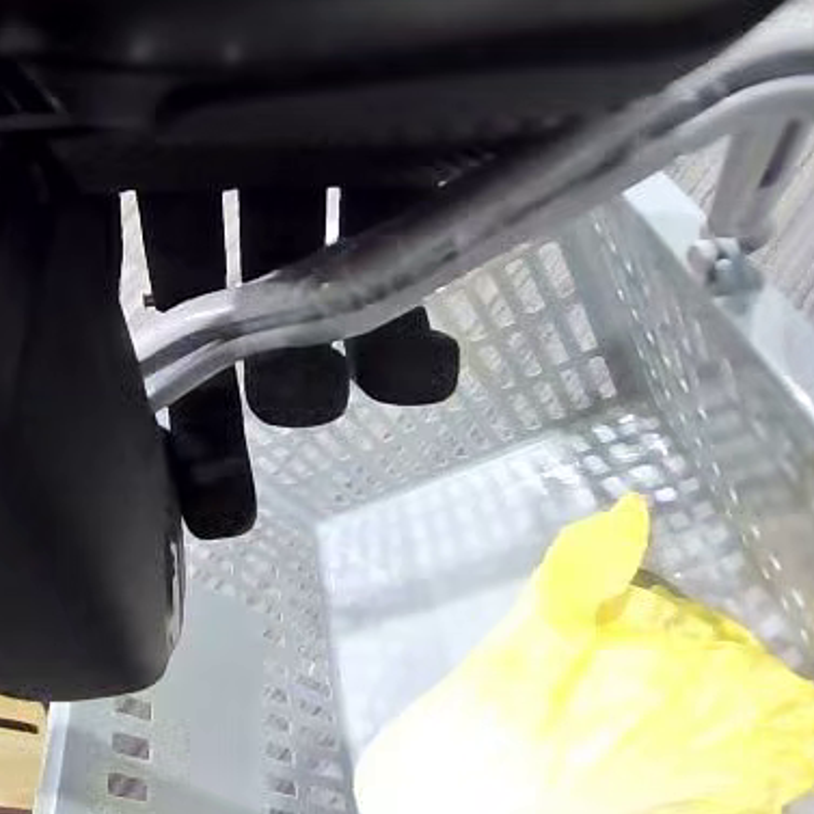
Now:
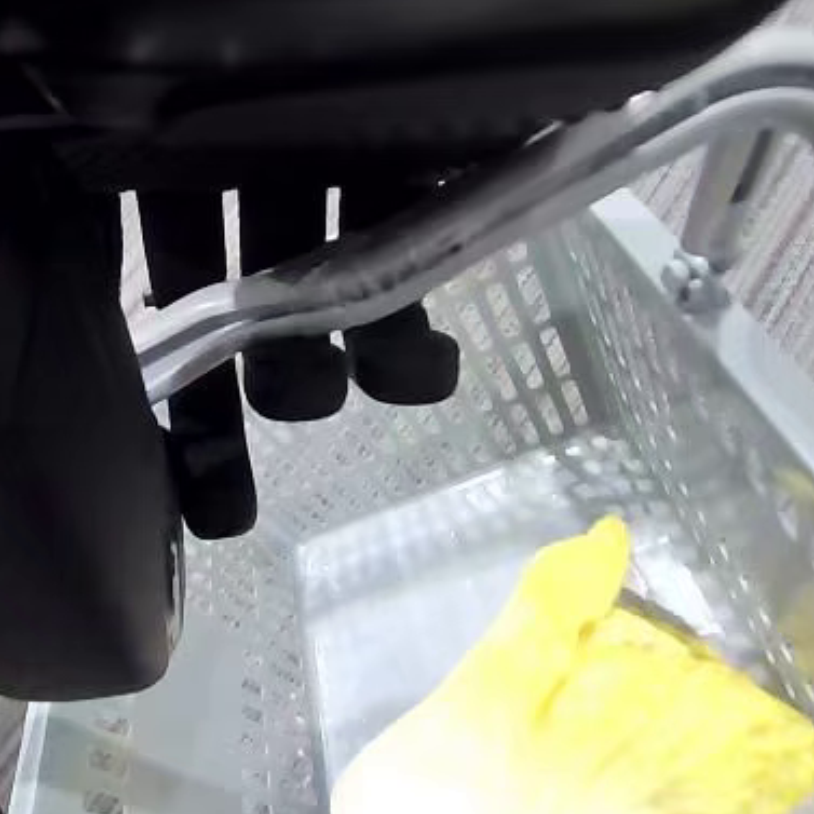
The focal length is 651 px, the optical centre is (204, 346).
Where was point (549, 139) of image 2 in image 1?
on the gripper
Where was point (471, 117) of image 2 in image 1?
on the gripper
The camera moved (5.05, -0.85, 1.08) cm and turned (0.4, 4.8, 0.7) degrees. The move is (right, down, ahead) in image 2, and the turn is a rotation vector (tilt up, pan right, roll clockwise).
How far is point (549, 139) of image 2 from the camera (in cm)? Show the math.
In image 1: it moves with the camera, so can't triangulate
Depth ≈ 6.8 cm
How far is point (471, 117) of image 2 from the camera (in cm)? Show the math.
In image 1: it moves with the camera, so can't triangulate
Depth ≈ 5.8 cm
